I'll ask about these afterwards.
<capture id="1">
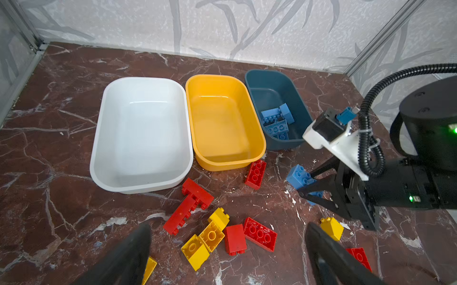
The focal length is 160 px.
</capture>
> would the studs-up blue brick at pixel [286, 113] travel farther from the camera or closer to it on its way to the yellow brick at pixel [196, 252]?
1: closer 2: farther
1
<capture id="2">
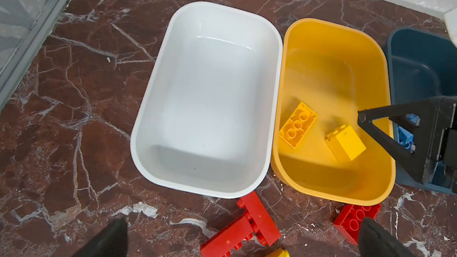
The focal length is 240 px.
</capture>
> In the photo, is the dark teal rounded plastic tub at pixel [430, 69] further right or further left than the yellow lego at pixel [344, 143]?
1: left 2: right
2
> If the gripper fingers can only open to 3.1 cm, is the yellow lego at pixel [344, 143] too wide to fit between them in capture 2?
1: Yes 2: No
1
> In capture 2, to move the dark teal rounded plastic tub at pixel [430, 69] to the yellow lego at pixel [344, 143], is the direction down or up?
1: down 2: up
1
